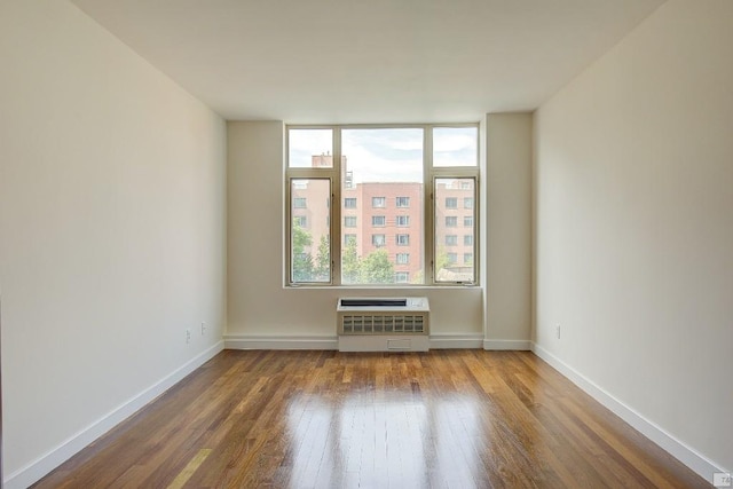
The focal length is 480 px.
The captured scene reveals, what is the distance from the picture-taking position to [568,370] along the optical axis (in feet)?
13.3

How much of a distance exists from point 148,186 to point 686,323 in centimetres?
358

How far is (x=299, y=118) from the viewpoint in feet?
16.9

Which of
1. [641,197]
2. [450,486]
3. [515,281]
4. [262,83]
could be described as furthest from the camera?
[515,281]

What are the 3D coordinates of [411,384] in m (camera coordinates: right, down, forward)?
(0.37, 1.15, 3.92)

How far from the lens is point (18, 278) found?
227 cm

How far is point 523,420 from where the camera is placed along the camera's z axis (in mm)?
3092

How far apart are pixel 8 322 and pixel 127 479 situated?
3.08 ft

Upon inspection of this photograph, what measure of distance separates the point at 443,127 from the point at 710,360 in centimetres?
373

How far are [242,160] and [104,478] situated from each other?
360 cm

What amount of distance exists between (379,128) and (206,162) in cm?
195

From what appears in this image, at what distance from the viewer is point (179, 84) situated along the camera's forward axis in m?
4.03

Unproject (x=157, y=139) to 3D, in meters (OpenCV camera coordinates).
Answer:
(-1.62, -0.82, 3.71)

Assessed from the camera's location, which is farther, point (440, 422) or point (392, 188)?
point (392, 188)

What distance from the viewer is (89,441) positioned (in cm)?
278

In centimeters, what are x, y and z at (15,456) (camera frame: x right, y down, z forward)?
(-163, 98, 222)

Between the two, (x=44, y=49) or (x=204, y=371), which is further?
(x=204, y=371)

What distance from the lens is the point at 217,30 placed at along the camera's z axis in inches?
119

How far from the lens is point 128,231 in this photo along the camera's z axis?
10.7 feet

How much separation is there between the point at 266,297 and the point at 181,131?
2.01 metres

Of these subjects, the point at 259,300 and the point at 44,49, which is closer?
the point at 44,49

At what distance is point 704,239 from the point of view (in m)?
2.38

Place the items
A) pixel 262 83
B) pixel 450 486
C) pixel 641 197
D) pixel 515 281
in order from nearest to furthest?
1. pixel 450 486
2. pixel 641 197
3. pixel 262 83
4. pixel 515 281
